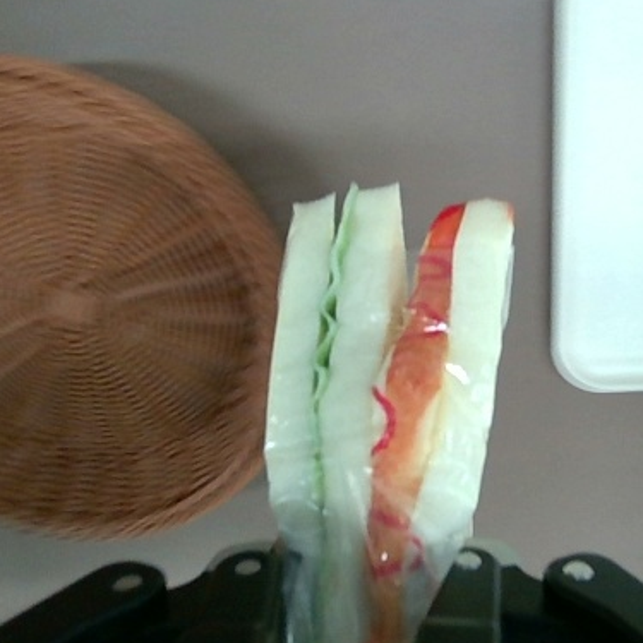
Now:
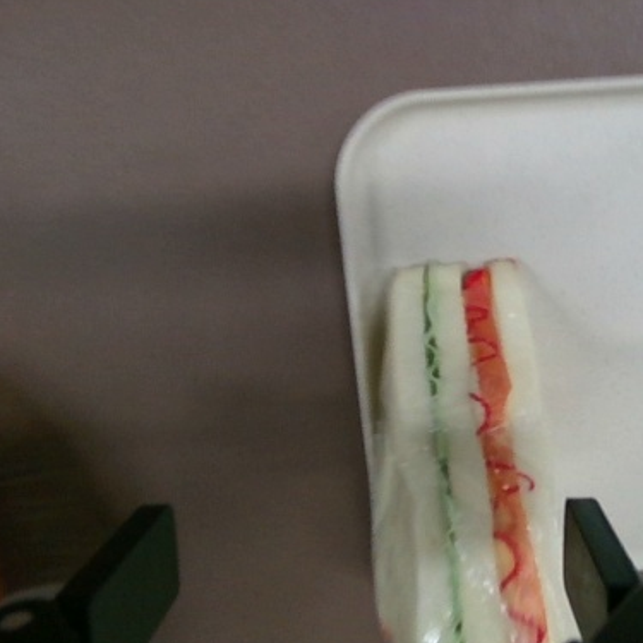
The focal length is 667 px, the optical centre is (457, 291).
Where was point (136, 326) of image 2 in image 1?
[399, 109]
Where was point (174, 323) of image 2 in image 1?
[428, 107]
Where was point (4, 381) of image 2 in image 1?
[296, 149]
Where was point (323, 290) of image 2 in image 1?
[539, 86]
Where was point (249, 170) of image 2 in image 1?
out of view
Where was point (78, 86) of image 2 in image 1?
out of view
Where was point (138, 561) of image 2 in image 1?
on the gripper
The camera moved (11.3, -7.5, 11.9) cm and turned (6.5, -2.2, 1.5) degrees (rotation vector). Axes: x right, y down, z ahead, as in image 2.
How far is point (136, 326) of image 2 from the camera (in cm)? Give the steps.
In image 1: (399, 109)
Lens distortion: small
Without the rotation = (399, 109) rotated by (-6.5, 2.2, -1.5) degrees = (422, 190)
Disparity in x = 422 - 136 = 286 px
Pixels from centre = 422 - 457 = -35 px
Depth = (focal length · move right - pixels from centre · move ahead) / disparity = (667 · 11.3 - (-35) · 11.9) / 286 = (7537.1 - (-416.5)) / 286 = 7953.6 / 286 = 27.8 cm
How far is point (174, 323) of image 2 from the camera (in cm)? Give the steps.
In image 1: (428, 107)
Lens distortion: small
Without the rotation = (428, 107) rotated by (-6.5, 2.2, -1.5) degrees = (450, 187)
Disparity in x = 450 - 174 = 276 px
Pixels from centre = 450 - 457 = -7 px
Depth = (focal length · move right - pixels from centre · move ahead) / disparity = (667 · 11.3 - (-7) · 11.9) / 276 = (7537.1 - (-83.3)) / 276 = 7620.4 / 276 = 27.6 cm
